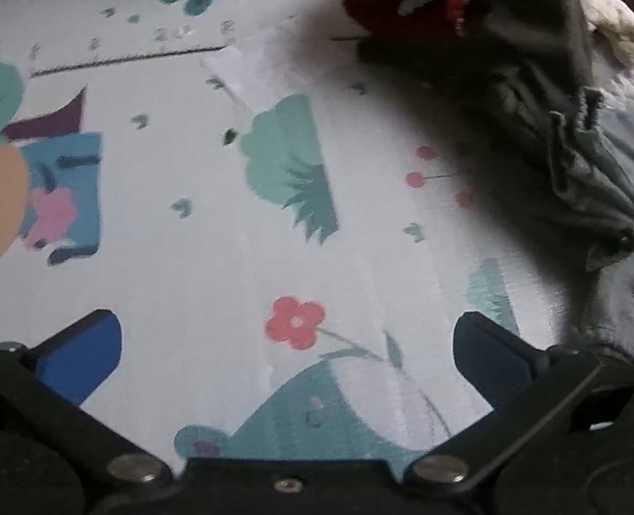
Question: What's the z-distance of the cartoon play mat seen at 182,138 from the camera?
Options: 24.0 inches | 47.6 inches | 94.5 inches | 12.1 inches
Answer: 24.0 inches

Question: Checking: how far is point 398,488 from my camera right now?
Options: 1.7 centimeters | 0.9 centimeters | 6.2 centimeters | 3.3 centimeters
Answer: 6.2 centimeters

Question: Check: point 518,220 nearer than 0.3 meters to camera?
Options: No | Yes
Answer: No

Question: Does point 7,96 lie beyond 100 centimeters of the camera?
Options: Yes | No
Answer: No

